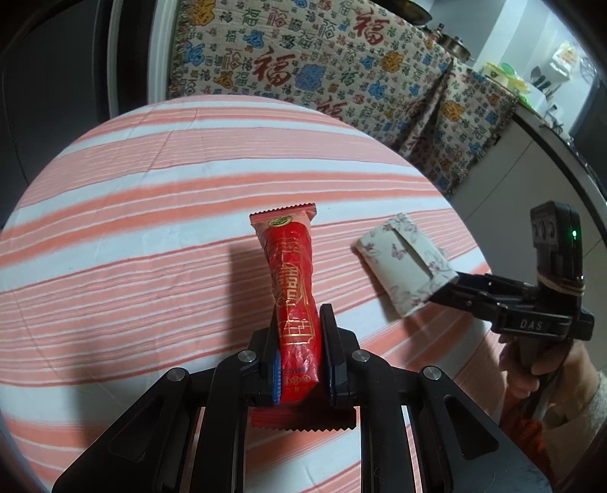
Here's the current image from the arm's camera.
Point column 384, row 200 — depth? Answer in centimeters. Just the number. 26.9
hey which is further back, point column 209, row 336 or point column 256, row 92 point column 256, row 92
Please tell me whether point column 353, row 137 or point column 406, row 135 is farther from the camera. point column 406, row 135
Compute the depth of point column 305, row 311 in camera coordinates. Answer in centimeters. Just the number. 9.6
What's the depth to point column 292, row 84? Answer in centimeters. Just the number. 55.5
